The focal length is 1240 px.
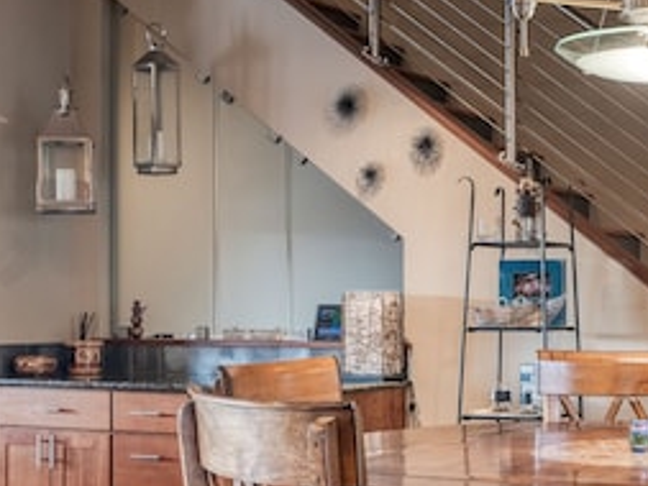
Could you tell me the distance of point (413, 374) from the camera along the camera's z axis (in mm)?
4907

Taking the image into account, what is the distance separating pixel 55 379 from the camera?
5406 mm

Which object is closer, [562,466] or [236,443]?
[236,443]

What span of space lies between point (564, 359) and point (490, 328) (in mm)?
1215

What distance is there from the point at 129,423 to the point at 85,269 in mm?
1215

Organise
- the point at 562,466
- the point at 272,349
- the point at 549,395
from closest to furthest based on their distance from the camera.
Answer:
the point at 562,466 < the point at 549,395 < the point at 272,349

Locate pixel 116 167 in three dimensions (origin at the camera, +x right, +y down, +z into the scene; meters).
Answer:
(-0.94, -0.35, 6.00)

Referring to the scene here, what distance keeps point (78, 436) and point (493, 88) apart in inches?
93.1

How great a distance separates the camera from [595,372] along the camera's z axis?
337 cm

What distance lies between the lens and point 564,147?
5830 millimetres

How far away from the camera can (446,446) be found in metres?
2.76

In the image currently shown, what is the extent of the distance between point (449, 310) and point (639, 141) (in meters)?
1.51

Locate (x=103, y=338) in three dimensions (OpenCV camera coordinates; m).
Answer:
(-1.00, 0.45, 5.93)

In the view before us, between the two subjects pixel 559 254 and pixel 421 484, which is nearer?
pixel 421 484

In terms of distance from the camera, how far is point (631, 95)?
5816 millimetres

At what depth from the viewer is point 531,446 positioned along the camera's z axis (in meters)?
2.74

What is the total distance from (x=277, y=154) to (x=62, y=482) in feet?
5.38

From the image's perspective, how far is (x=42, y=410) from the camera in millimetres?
5233

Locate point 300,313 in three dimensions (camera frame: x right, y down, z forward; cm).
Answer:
(-10, 31, 552)

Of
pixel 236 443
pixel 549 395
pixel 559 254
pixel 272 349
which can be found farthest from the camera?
pixel 272 349

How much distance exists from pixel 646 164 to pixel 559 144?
1.40 feet

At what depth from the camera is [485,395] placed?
15.6 feet

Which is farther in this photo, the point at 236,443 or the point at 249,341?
the point at 249,341
